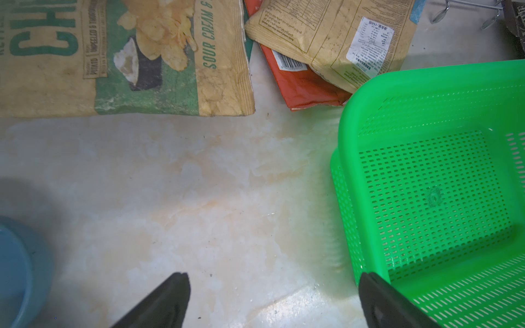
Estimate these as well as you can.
<question>what correction lines the end effector up with the orange-red bag at <306, 88>? horizontal and vertical
Options: left 5.1 cm, down 7.2 cm | right 5.1 cm, down 7.2 cm | right 5.1 cm, up 7.2 cm | left 5.1 cm, up 7.2 cm</question>
<answer>right 5.1 cm, up 7.2 cm</answer>
<question>How far in front of the tool tip does the basket at <425, 185> sit along the gripper's pointing direction, ignoring sideways offset?
Options: 17.0 cm | 9.1 cm | 2.6 cm | 4.9 cm</question>
<answer>17.0 cm</answer>
<question>how far left-right is the basket at <425, 185> relative to the hand
Options: right 23.2 cm | left 23.2 cm</question>
<answer>right 23.2 cm</answer>
<question>What's the range from the camera to the orange-red bag at <306, 88>?
Options: 23.9 cm | 46.0 cm</question>
<answer>23.9 cm</answer>
